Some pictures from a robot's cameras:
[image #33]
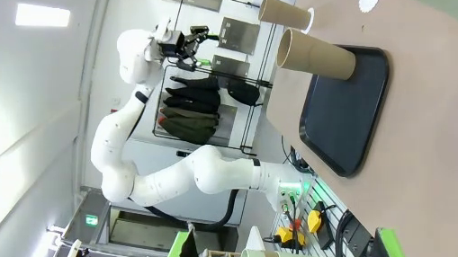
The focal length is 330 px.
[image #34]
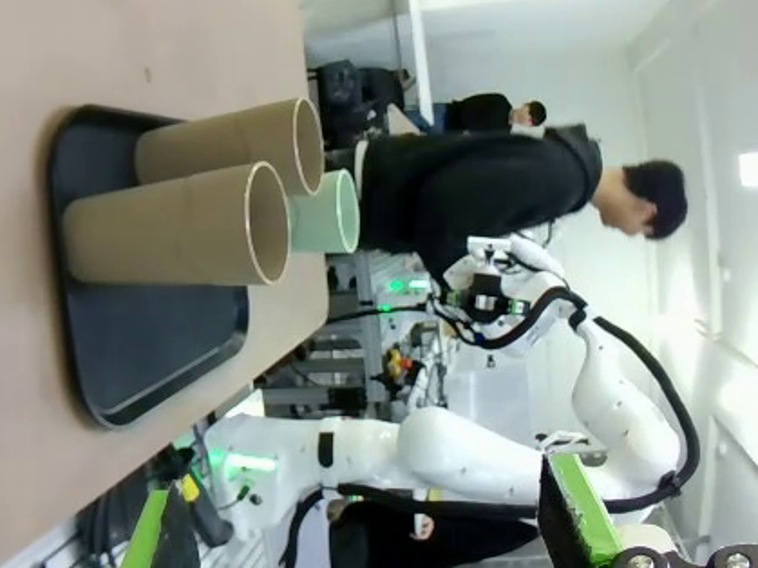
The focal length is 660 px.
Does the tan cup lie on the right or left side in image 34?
left

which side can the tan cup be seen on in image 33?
right

